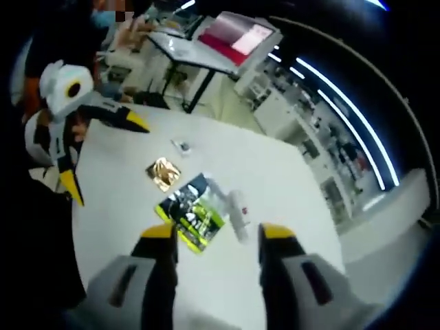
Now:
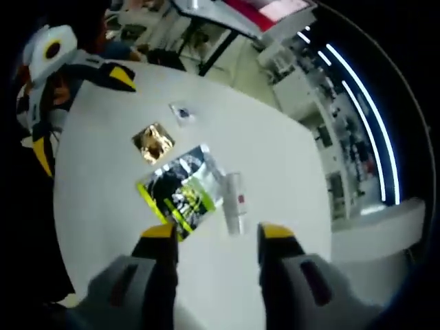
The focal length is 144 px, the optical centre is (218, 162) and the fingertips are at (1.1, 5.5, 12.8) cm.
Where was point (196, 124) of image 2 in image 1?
[198, 156]
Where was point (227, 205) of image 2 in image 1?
[233, 219]
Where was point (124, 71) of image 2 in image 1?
[138, 116]
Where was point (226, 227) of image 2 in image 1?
[236, 239]
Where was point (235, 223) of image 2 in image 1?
[242, 233]
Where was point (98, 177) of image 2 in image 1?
[118, 204]
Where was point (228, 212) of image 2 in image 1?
[236, 225]
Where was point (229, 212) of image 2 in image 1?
[237, 224]
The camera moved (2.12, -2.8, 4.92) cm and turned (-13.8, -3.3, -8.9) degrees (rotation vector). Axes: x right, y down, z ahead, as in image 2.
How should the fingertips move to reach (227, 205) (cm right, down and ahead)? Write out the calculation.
Match in image 1: (233, 219)
Lens distortion: too large to triangulate
Depth ≈ 26.9 cm
Right of the camera = (x − centre x) × depth ÷ focal length = (227 − 218) × 26.9 ÷ 144 = 1.7 cm
Down from the camera = (y − centre y) × depth ÷ focal length = (205 − 162) × 26.9 ÷ 144 = 8.0 cm
From the fingertips = (right, down, depth) − fingertips = (1.7, 8.0, 26.9) − (1.1, 5.5, 12.8) = (0.6, 2.5, 14.1) cm
Would the fingertips close on that exact spot? no
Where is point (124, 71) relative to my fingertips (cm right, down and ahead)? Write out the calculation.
Match in image 1: (138, 116)
Lens distortion: too large to triangulate
Depth ≈ 13.6 cm
Right of the camera ≈ -12.8 cm
Down from the camera ≈ -12.5 cm
From the fingertips = (right, down, depth) − fingertips = (-12.8, -12.5, 13.6) − (1.1, 5.5, 12.8) = (-13.9, -18.0, 0.8) cm
Would the fingertips close on that exact spot? no
